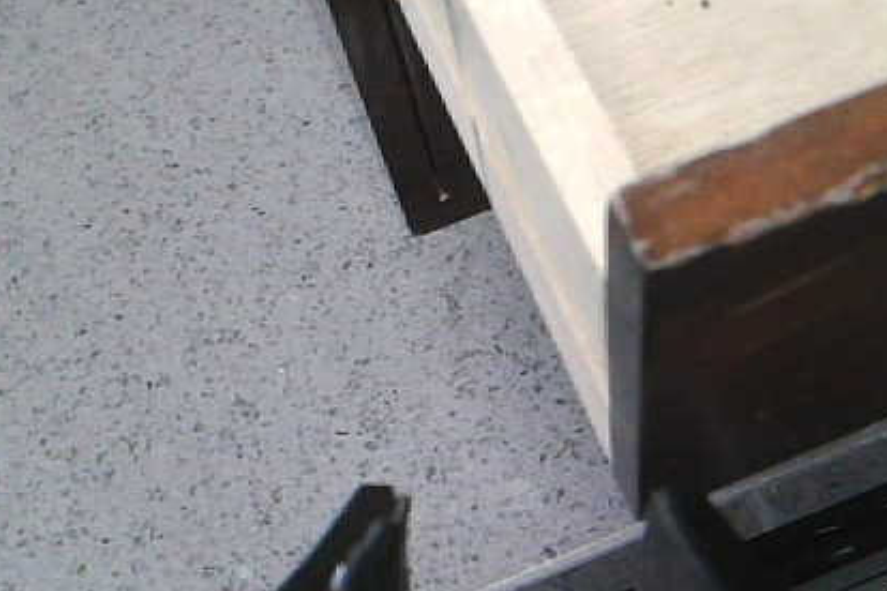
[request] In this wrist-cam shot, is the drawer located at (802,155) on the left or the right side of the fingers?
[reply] right
